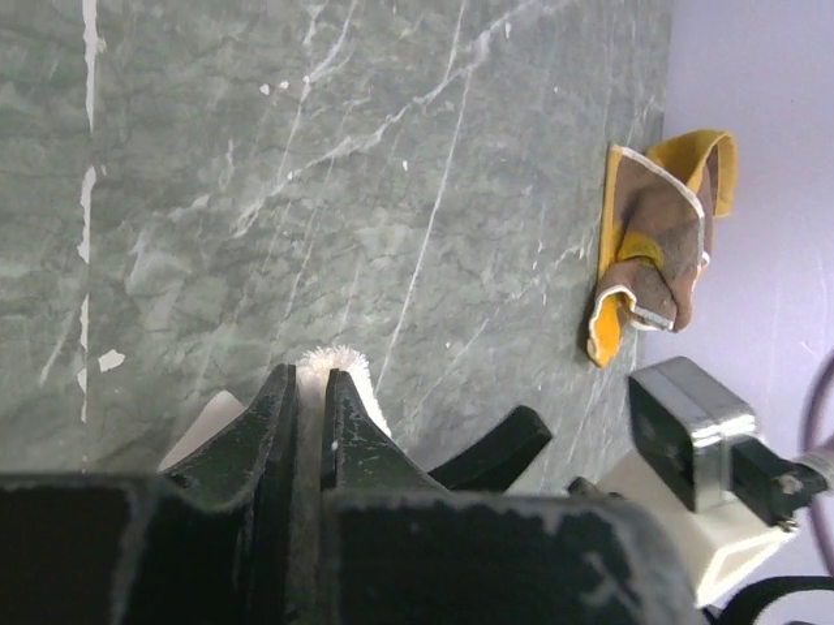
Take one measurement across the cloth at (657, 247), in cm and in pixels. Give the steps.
True span ≈ 9.5 cm
Edges: (601, 241), (709, 254)
Apparent span = √((709 − 601)² + (254 − 241)²) = 109 px
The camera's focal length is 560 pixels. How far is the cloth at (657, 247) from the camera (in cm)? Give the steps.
Distance = focal length × true span / apparent span = 560 × 9.5 / 109 = 48.8 cm
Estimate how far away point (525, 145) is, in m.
0.383
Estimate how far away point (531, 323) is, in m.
0.411
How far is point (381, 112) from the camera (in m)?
0.277
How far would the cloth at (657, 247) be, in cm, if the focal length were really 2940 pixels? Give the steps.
Distance = focal length × true span / apparent span = 2940 × 9.5 / 109 = 256.2 cm
